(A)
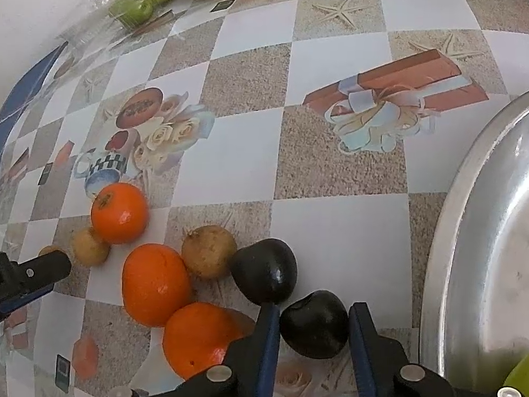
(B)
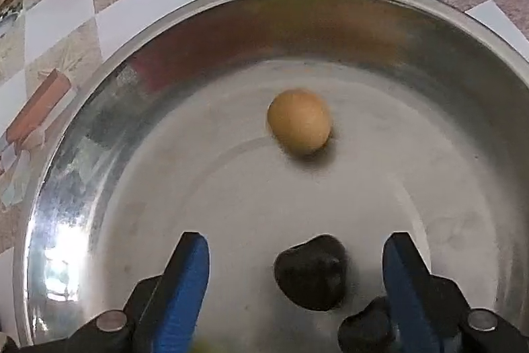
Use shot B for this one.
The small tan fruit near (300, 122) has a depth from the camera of 0.161 metres.
